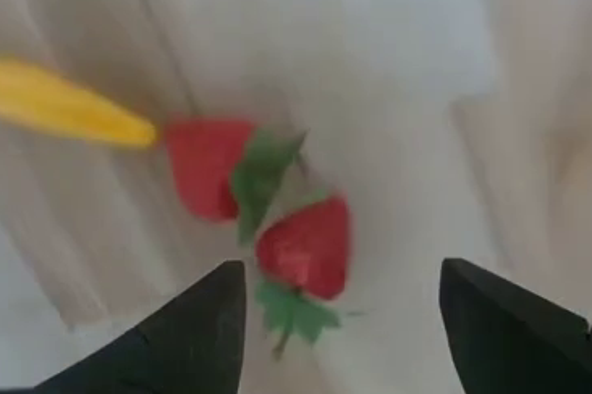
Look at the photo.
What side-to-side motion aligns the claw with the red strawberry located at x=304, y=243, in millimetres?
left 7
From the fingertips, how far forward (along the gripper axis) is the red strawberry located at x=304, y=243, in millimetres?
45
